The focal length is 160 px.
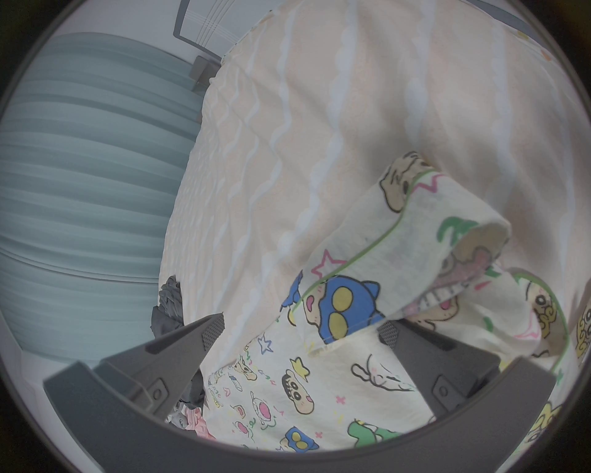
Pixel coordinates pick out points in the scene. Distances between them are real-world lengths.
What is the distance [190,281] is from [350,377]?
43.6cm

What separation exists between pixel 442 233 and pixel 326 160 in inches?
4.25

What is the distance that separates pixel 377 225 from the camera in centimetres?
8.8

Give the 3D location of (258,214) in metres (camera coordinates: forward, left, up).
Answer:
(0.191, 0.045, 0.027)

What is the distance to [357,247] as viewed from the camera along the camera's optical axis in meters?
0.09

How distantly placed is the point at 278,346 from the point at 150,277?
5.346 ft

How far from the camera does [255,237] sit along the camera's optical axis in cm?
19.0

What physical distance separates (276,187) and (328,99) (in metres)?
0.10

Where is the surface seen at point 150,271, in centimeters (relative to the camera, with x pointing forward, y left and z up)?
(108.5, 128.2, -29.9)

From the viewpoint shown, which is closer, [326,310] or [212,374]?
[326,310]

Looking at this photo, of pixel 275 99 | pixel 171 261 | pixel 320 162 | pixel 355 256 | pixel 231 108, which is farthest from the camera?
pixel 171 261

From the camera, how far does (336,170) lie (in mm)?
124

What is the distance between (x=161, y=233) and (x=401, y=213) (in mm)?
1507

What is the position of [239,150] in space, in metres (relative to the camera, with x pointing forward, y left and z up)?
(0.243, 0.094, 0.148)

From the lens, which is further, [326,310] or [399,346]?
[326,310]

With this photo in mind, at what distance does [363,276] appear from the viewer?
86 millimetres

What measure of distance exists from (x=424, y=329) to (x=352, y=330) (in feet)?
0.12

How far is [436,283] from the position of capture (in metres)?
0.06

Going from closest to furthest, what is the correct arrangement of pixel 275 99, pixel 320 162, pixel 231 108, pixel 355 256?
1. pixel 355 256
2. pixel 320 162
3. pixel 275 99
4. pixel 231 108

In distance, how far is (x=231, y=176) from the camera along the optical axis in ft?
0.84

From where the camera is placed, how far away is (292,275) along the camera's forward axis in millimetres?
139

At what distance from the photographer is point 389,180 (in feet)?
0.28

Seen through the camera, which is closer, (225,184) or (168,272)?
(225,184)
